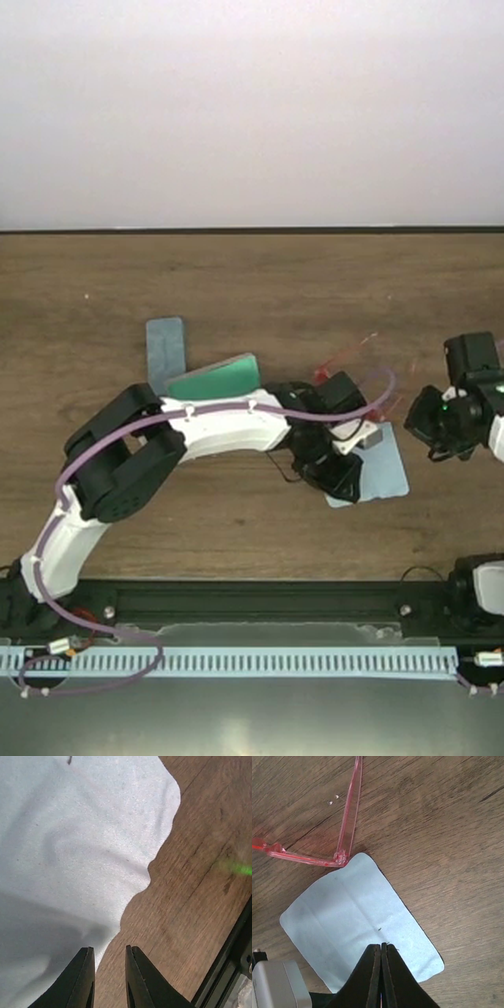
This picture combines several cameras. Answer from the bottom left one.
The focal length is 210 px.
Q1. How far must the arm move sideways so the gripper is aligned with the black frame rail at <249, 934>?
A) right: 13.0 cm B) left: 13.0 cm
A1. A)

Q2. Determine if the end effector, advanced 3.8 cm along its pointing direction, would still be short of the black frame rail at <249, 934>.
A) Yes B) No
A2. A)

